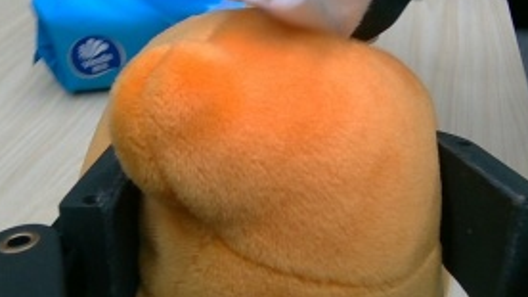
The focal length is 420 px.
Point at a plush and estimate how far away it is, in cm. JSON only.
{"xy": [268, 125], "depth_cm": 6.4}
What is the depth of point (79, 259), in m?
0.068
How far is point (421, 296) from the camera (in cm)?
7.3
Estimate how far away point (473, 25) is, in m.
0.342
